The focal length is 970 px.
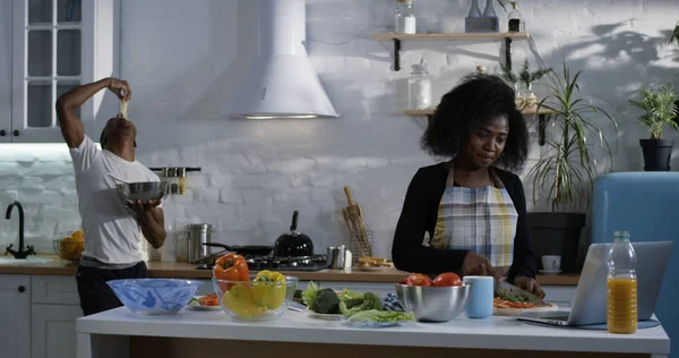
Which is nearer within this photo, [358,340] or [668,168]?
[358,340]

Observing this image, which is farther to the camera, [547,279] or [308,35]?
[308,35]

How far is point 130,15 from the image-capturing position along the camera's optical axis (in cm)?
573

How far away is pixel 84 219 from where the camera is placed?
4.55 metres

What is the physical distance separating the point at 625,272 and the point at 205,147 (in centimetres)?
357

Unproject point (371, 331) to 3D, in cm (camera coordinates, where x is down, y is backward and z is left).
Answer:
(39, -246, -8)

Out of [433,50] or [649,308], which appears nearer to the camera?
[649,308]

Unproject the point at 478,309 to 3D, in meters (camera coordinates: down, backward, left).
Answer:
(0.36, -2.69, -0.38)

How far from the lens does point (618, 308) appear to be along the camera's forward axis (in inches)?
93.1

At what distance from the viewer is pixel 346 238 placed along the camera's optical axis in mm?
5406

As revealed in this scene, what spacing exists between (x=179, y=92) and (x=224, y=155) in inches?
18.3

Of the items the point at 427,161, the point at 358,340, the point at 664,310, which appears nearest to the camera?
the point at 358,340

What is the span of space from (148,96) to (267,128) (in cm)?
75

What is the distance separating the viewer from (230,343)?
2.76 m

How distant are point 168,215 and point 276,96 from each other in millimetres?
1063

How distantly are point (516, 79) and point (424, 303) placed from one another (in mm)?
2797

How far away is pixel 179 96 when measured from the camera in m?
5.64

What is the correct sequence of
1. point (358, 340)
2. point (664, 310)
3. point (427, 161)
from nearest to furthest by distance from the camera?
point (358, 340)
point (664, 310)
point (427, 161)

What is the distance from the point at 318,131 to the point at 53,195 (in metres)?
1.69

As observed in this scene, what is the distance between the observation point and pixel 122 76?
571 cm

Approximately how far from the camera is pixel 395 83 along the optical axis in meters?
5.36

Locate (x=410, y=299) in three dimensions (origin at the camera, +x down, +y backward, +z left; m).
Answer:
(0.32, -2.58, -0.19)

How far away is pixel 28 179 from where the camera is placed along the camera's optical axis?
5.88m
